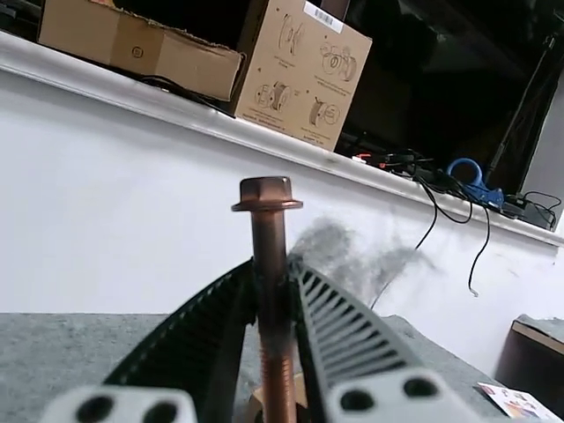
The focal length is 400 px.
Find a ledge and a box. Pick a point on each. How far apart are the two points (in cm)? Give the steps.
Ledge: at (36, 62), depth ~ 32.5 cm
Box: at (91, 30), depth ~ 35.0 cm
Difference across the image ~ 5.0 cm
Depth difference = 35.0 - 32.5 = 2.5 cm
Distance = sqrt(difference across the image**2 + depth difference**2) = sqrt(5.0**2 + 2.5**2) = 5.6 cm
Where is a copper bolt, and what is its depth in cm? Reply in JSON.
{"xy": [265, 196], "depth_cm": 12.2}
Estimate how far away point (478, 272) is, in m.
0.895
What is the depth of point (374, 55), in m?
0.702
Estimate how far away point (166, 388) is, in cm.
8.1
